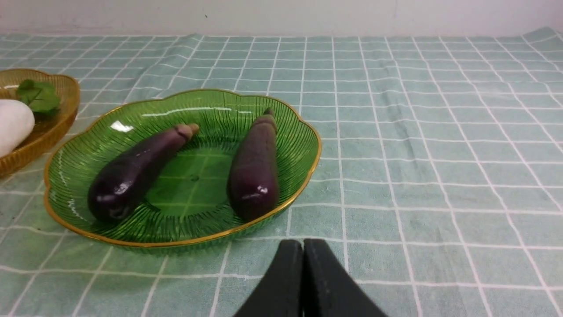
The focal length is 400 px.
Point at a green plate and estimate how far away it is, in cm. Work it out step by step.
Pixel: (184, 219)
Opposite edges: (44, 201), (320, 142)
Size in pixels = sqrt((320 - 44)**2 + (201 - 142)**2) = 282 px
Actual size ~ 24.1 cm
Depth = focal length * actual size / size in pixels = 400 * 24.1 / 282 = 34.2 cm
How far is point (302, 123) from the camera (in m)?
0.422
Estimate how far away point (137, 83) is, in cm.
58.7
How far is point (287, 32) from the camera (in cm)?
76.0
